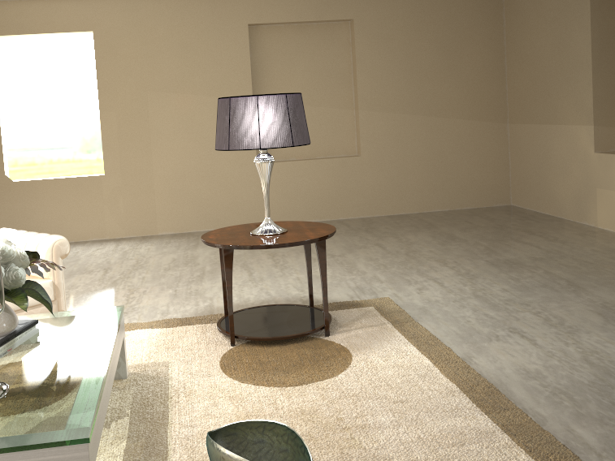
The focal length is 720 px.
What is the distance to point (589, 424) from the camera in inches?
99.2

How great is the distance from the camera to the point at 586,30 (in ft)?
18.9

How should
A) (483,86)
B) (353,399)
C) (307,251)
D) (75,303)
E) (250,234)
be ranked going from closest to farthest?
(353,399) < (250,234) < (307,251) < (75,303) < (483,86)

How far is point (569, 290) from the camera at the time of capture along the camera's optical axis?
13.7 feet

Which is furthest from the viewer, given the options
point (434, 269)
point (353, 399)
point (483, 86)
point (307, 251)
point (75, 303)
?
point (483, 86)

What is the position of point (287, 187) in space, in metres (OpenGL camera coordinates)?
(-0.20, 0.42, -6.98)

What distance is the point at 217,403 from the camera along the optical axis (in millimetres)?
2807

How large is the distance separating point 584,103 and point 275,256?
9.31 ft

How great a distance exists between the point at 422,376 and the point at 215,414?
844 mm

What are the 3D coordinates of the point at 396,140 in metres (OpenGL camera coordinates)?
(0.88, 0.90, -7.11)

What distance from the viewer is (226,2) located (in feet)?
21.6

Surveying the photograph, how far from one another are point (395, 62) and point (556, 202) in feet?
6.54

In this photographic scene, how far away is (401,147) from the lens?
7126mm

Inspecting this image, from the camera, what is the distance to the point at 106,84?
651cm

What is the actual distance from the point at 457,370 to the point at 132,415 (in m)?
1.30

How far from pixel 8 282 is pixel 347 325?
1727mm

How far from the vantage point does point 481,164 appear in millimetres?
7307

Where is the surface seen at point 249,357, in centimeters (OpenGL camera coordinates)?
(-26, -57, -328)

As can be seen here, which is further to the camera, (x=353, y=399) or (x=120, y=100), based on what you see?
(x=120, y=100)

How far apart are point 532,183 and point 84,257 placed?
13.7 feet

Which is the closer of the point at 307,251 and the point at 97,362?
the point at 307,251

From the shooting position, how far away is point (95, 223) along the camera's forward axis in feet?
22.0

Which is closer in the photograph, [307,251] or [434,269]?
[307,251]
